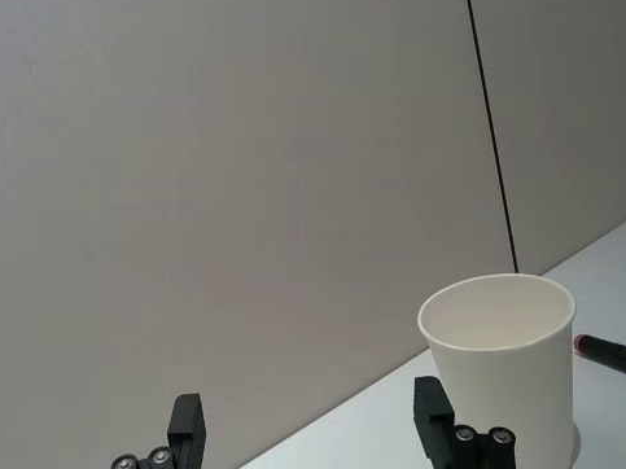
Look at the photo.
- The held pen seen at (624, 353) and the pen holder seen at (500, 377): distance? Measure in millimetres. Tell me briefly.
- About 163 mm, straight-line.
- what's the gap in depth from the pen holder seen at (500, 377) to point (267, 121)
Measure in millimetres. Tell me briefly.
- About 99 mm further away.
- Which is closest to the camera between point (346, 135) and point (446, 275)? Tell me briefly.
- Point (346, 135), it seems.
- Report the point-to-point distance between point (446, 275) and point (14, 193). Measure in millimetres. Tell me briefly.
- Looks like 366 mm.
